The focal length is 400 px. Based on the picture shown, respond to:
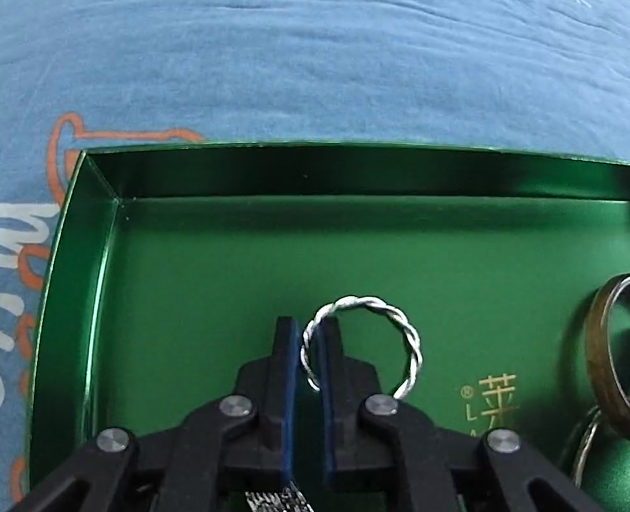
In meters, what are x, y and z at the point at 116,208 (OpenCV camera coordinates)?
(-0.079, -0.018, 0.143)

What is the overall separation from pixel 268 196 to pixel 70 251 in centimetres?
7.5

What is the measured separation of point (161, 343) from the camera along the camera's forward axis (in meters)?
0.129

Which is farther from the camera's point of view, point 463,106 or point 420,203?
point 463,106

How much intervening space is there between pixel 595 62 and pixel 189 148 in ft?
1.037

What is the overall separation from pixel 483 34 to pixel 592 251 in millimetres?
170

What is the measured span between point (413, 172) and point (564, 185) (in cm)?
7.5

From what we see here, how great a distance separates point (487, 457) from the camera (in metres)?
0.061

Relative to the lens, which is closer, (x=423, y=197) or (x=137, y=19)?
(x=423, y=197)

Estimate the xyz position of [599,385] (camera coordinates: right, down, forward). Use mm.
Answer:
(105, 50, 114)

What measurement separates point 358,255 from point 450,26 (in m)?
0.191

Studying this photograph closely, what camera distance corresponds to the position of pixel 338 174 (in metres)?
0.139

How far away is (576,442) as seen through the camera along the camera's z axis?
11.8cm

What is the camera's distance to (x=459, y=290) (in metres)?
0.141

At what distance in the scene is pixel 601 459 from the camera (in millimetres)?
115

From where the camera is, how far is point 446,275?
14.3 cm

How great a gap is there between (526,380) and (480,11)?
0.865 feet

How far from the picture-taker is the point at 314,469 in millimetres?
115

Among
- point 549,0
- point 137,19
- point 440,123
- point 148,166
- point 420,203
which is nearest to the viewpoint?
point 148,166

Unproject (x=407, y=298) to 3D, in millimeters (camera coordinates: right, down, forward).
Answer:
(33, 15, 139)

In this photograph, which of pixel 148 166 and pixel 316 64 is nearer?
pixel 148 166

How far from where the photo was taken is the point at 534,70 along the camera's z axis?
0.216 metres

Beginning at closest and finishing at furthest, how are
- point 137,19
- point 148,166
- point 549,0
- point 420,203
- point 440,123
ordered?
point 148,166 → point 420,203 → point 440,123 → point 137,19 → point 549,0
